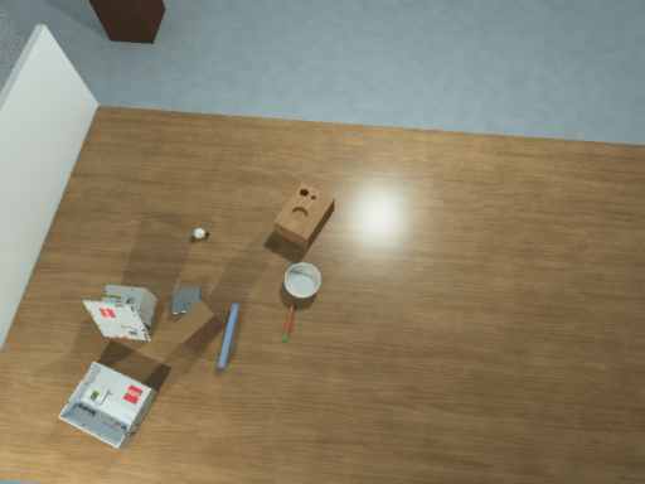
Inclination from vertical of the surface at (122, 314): 20°
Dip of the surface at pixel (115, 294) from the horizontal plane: 0°
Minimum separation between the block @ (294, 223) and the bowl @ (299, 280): 46 mm
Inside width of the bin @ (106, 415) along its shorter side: 115 mm
